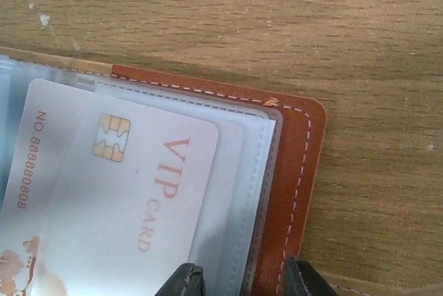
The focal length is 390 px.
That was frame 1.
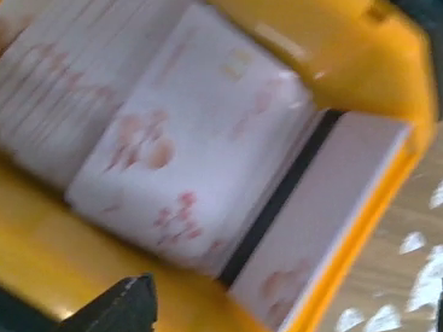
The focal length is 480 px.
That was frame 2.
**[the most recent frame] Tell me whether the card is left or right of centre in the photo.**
right

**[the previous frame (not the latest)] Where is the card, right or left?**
left

